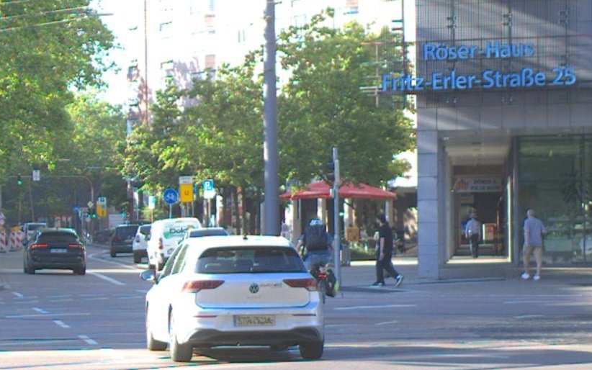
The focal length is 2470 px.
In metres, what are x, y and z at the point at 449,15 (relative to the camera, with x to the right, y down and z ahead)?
(4.01, -4.39, 65.02)

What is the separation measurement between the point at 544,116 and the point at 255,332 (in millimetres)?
37745

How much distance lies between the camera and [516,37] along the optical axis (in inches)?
2487

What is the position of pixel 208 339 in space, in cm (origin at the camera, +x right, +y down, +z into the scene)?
(-97, 171, 2737)

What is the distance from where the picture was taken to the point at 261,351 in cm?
3030

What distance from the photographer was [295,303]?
2731 cm

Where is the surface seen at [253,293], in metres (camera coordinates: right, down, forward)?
(-0.47, 1.19, 27.30)

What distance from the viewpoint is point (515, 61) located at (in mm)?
64322

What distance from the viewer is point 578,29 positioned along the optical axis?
6385 cm

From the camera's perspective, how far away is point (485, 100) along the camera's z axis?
64.7 m

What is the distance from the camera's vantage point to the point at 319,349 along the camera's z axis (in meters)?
27.5

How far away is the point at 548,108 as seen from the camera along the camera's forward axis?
64.2 metres

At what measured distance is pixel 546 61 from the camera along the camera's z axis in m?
64.1

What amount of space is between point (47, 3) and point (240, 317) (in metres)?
50.0
